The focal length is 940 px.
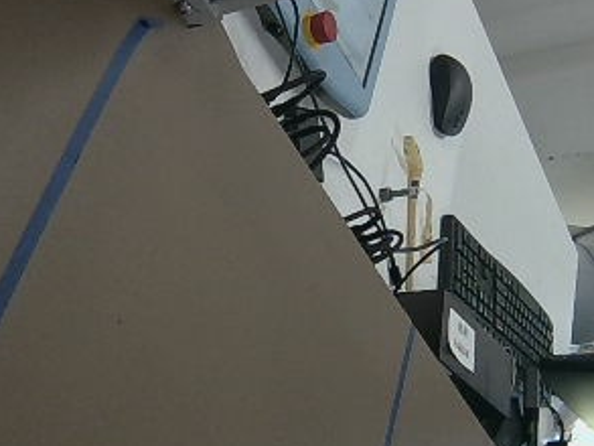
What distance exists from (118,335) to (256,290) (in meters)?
0.141

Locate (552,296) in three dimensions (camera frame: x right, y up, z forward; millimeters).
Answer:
(435, -126, 1605)

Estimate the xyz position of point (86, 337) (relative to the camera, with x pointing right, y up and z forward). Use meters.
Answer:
(-0.106, -0.058, 0.473)

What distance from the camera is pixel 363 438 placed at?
2.378ft

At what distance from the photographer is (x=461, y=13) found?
1.346m

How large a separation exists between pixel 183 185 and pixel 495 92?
38.17 inches

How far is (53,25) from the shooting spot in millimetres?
479

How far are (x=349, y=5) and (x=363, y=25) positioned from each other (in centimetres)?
3.1

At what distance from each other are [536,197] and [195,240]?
1.115m

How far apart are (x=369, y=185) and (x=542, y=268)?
64.0cm

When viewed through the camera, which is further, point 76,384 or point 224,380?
point 224,380

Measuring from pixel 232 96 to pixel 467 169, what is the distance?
2.408ft

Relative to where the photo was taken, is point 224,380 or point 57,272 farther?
point 224,380

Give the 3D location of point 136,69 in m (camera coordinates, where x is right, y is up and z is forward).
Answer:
(-0.090, 0.086, 0.533)

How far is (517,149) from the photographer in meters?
1.514

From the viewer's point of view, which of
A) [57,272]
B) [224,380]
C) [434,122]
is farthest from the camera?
[434,122]

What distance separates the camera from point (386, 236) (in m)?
0.875

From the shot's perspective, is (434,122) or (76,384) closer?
(76,384)

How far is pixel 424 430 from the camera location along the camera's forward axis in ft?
2.711

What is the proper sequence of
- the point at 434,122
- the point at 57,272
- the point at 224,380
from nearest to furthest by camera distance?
1. the point at 57,272
2. the point at 224,380
3. the point at 434,122

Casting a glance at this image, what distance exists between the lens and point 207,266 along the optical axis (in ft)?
1.878

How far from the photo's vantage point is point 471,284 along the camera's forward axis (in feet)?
3.984

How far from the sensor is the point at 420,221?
3.716 ft
